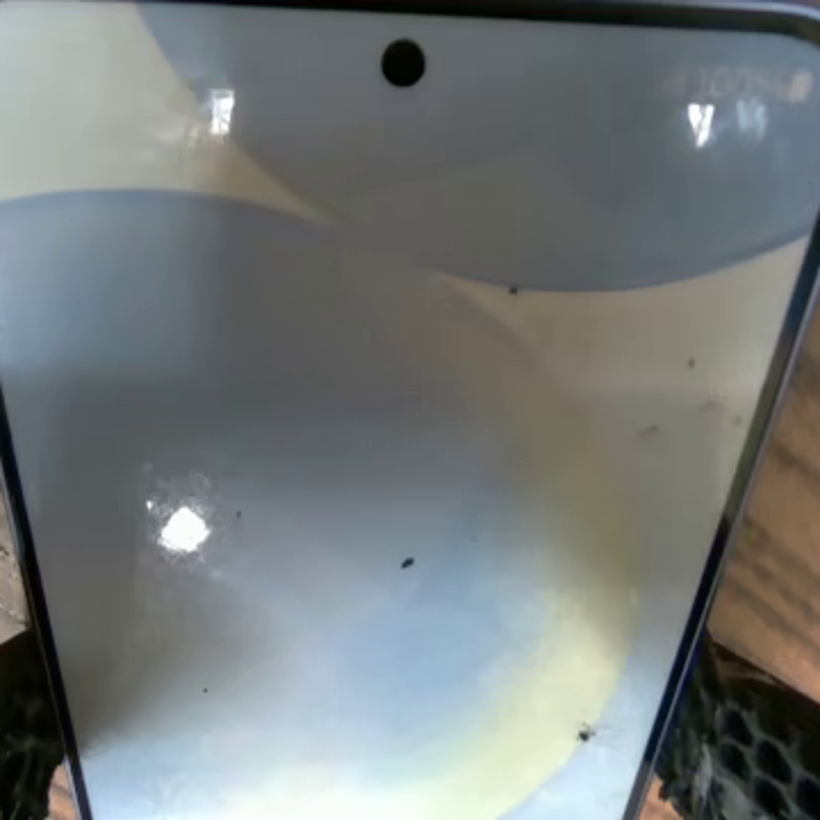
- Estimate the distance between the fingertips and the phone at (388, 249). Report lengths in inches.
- 2.2 in in a straight line.
